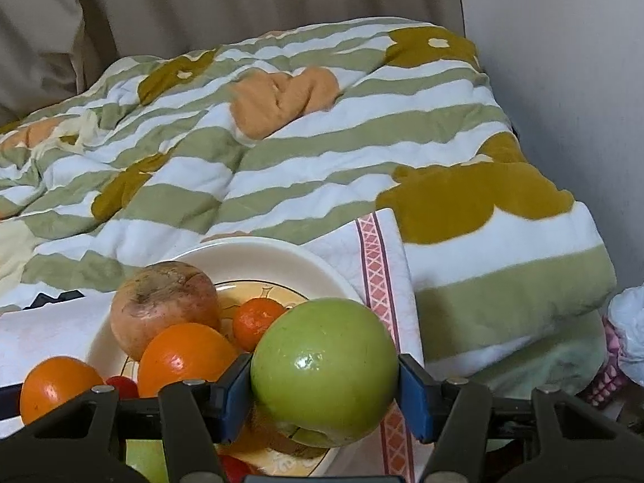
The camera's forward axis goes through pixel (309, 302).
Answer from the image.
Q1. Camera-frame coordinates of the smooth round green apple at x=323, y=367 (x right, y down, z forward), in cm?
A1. 0.1, 2.9, 11.4

